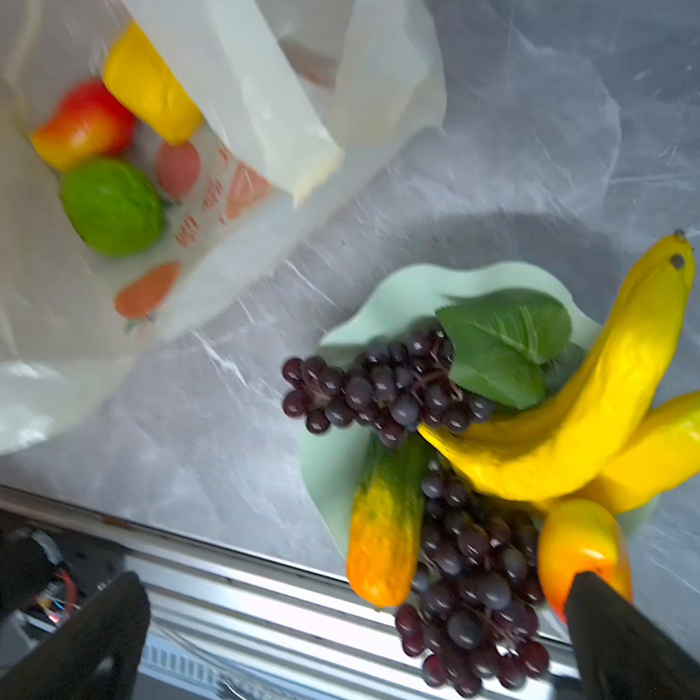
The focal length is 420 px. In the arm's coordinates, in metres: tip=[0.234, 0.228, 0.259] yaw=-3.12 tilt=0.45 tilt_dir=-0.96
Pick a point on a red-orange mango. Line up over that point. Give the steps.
Red-orange mango: at (82, 126)
Where the gripper would land: (431, 409)
Gap right in the picture: about -0.273 m
Gap up in the picture: about 0.198 m
Picture right, in the arm's axes = (cos(yaw), sin(yaw)) = (cos(-3.12), sin(-3.12)) = (-1.000, -0.022)
Picture up, in the arm's axes = (-sin(yaw), cos(yaw)) = (0.022, -1.000)
Move = gap right * picture right + gap up * picture up = -0.273 * (-1.000, -0.022) + 0.198 * (0.022, -1.000) = (0.277, -0.192) m
Target = tip + move = (0.234, 0.228) + (0.277, -0.192) = (0.511, 0.036) m
Length of the move = sqrt(0.277^2 + (-0.192)^2) = 0.337 m
Already lined up (within 0.02 m)? 0.337 >= 0.02, so no
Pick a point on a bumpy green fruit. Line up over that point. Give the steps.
Bumpy green fruit: at (113, 206)
Where the gripper would land: (431, 409)
Gap right in the picture: about -0.246 m
Gap up in the picture: about 0.138 m
Picture right, in the arm's axes = (cos(yaw), sin(yaw)) = (cos(-3.12), sin(-3.12)) = (-1.000, -0.022)
Picture up, in the arm's axes = (-sin(yaw), cos(yaw)) = (0.022, -1.000)
Move = gap right * picture right + gap up * picture up = -0.246 * (-1.000, -0.022) + 0.138 * (0.022, -1.000) = (0.249, -0.133) m
Target = tip + move = (0.234, 0.228) + (0.249, -0.133) = (0.483, 0.095) m
Length of the move = sqrt(0.249^2 + (-0.133)^2) = 0.282 m
Already lined up (within 0.02 m)? 0.282 >= 0.02, so no
